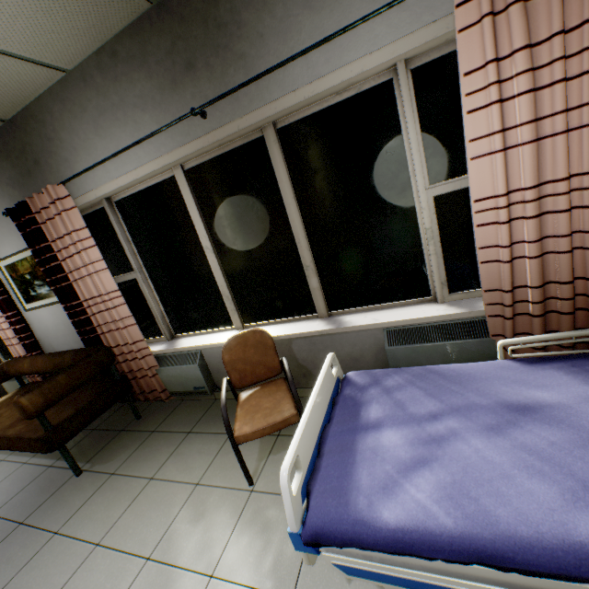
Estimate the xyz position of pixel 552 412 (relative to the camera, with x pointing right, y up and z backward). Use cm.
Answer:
(108, -49, -123)

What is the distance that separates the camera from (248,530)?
1815mm

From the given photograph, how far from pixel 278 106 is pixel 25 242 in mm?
3417

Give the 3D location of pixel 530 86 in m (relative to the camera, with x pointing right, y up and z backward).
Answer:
(1.17, 1.03, -1.46)

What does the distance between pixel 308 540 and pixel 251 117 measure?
243 centimetres

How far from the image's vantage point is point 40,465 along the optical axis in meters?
3.15

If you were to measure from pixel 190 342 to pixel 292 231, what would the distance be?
162cm

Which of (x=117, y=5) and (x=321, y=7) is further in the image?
(x=117, y=5)

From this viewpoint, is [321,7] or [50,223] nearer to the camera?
[321,7]

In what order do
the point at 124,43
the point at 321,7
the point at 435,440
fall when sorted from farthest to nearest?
the point at 124,43 → the point at 321,7 → the point at 435,440

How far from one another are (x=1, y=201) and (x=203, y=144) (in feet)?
9.14

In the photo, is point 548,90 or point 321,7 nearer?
point 548,90

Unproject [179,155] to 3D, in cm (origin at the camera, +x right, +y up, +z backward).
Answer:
(-93, 112, -237)

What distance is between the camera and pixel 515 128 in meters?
1.56

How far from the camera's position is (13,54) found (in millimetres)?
2078

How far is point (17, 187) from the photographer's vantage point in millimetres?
3141

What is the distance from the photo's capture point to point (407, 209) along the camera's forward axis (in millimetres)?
2160

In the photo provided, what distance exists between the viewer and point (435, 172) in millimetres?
2020

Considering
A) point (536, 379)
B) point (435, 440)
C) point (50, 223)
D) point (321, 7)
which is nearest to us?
point (435, 440)

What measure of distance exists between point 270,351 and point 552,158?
2137 mm

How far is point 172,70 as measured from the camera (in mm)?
2166

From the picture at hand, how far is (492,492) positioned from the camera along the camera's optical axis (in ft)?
3.37

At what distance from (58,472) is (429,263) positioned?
3.99 metres
